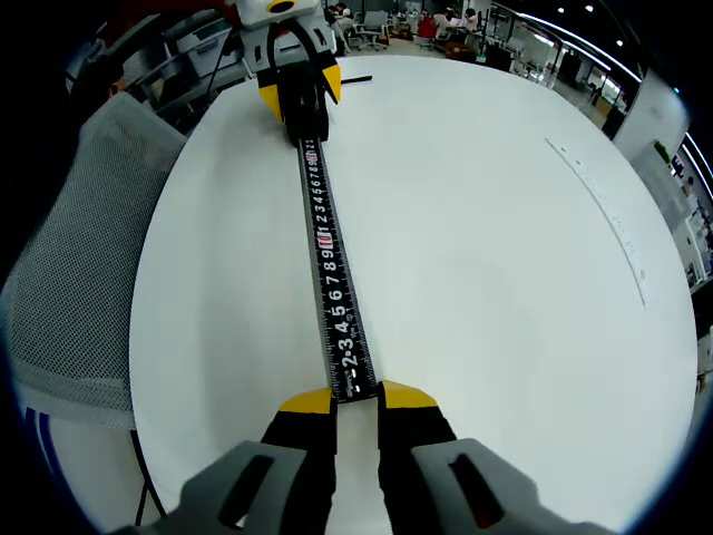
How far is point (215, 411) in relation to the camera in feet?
0.39

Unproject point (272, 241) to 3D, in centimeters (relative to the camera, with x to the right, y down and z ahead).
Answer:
(-6.7, -2.6, 17.0)

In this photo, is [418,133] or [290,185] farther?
[418,133]

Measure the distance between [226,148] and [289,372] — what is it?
0.921 feet

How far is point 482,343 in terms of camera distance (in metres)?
0.13

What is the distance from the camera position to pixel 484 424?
0.11 meters

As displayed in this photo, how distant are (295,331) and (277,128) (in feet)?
0.83

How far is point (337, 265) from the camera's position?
0.487 ft

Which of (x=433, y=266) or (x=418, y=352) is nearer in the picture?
(x=418, y=352)

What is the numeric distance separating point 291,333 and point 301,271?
44 mm

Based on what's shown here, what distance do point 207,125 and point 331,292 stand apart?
0.40m

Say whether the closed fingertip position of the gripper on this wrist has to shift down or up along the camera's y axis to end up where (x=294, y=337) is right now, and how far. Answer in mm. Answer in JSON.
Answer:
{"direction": "up", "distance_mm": 23}

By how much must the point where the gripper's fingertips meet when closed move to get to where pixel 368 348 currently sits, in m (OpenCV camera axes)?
(0.001, -0.021, 0.001)

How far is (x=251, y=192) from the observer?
196mm

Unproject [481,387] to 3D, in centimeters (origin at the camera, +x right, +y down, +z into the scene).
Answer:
(7.6, 7.0, 12.1)

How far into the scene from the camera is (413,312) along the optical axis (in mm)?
144

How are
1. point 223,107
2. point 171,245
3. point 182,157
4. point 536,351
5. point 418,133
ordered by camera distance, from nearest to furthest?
point 536,351 → point 171,245 → point 418,133 → point 182,157 → point 223,107

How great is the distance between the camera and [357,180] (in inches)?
7.60

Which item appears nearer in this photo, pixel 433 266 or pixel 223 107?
pixel 433 266

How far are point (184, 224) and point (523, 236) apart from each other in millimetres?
320

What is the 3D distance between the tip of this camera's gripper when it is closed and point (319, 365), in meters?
0.03

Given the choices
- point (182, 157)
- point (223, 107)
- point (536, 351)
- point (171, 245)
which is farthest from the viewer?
point (223, 107)

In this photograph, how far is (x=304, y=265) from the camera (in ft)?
0.53

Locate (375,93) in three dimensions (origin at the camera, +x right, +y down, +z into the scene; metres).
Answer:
(0.024, -0.279, 0.279)

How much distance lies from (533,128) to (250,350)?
0.48 m

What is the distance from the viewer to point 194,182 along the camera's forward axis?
0.21 metres

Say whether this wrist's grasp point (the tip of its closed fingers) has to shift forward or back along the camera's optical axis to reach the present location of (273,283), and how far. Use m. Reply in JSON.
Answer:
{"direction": "forward", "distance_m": 0.030}
